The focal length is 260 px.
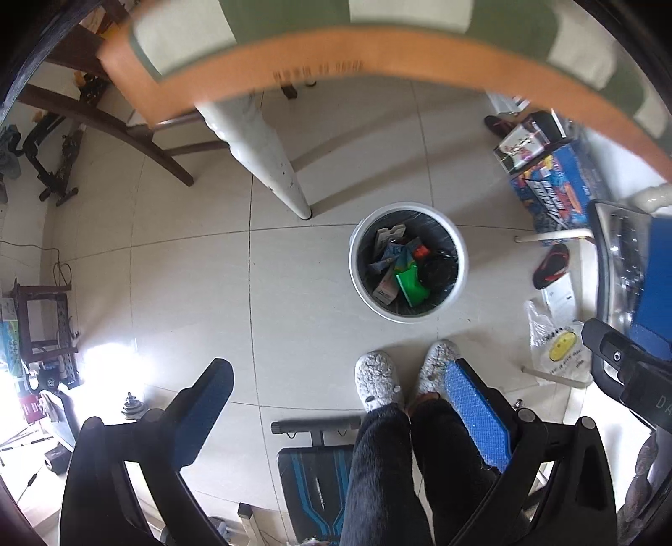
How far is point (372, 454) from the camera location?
463 mm

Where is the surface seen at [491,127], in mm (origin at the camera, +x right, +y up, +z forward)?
(607, 624, 741)

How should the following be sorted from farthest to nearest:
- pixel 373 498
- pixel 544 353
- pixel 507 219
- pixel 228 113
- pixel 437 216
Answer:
pixel 507 219 > pixel 544 353 > pixel 437 216 > pixel 373 498 > pixel 228 113

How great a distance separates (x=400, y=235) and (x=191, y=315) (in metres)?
0.75

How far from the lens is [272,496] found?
80.4 centimetres

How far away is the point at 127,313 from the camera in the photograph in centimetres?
83.9

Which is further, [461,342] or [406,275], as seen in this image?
[461,342]

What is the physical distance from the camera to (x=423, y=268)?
57.2 cm

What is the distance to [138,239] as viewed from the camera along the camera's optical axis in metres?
0.83

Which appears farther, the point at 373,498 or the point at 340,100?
the point at 340,100

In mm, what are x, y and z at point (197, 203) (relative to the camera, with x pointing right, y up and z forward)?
(-519, 302, 816)

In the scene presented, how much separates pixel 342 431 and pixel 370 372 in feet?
0.80

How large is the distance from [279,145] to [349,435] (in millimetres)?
834

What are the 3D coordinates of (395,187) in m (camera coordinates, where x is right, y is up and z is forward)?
(0.185, 0.313, 0.777)

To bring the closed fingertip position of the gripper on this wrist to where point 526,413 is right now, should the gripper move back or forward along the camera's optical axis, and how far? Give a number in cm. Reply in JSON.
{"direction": "back", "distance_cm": 6.6}

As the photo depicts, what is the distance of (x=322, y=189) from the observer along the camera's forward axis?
0.79m

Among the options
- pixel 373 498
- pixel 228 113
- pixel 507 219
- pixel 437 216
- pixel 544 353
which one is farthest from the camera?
pixel 507 219

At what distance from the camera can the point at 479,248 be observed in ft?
2.50

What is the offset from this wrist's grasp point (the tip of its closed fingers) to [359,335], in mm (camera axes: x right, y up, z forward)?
(66, -122, 654)

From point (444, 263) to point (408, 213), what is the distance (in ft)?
0.48

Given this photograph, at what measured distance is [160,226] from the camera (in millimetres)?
826

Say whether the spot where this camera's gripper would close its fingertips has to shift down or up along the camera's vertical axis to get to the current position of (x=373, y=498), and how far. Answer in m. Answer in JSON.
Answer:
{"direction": "down", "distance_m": 0.331}

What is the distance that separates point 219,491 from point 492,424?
4.385 feet

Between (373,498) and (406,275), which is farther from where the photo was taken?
(406,275)

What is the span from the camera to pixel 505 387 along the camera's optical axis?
0.75 metres

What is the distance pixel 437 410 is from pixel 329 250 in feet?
1.86

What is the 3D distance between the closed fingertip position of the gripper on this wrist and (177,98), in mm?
221
